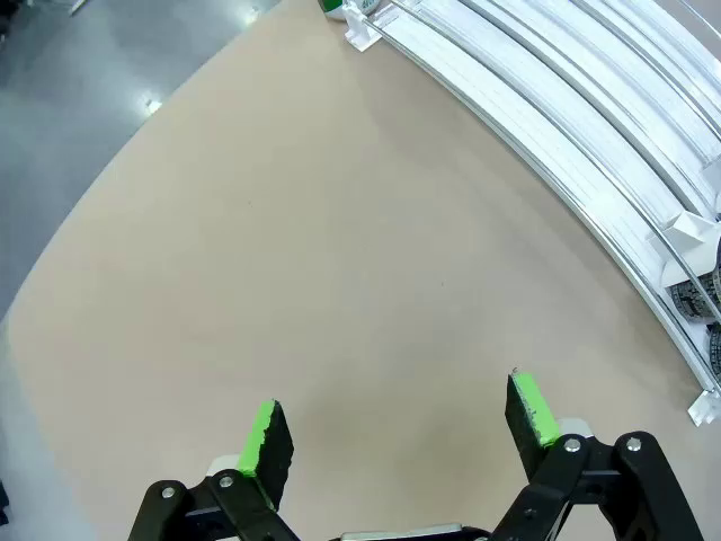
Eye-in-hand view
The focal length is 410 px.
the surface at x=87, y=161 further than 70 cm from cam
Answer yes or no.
Yes.
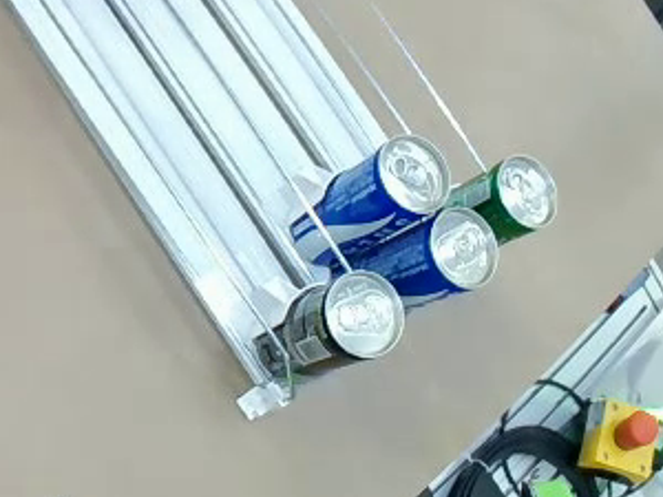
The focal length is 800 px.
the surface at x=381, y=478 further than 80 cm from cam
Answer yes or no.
No.
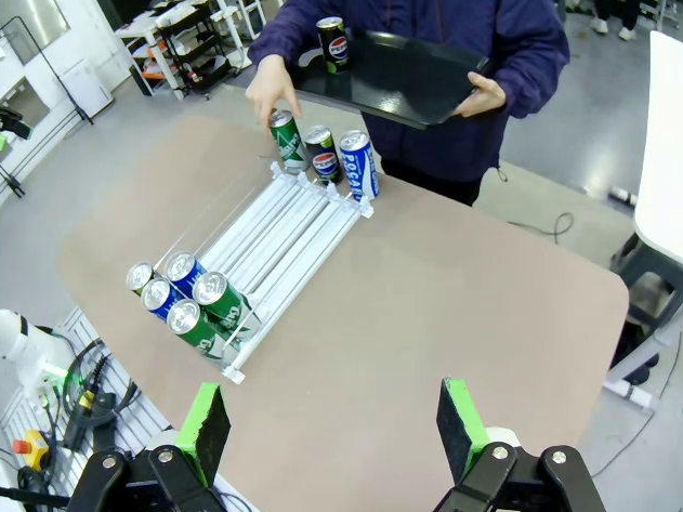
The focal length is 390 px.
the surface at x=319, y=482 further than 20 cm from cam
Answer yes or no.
Yes.
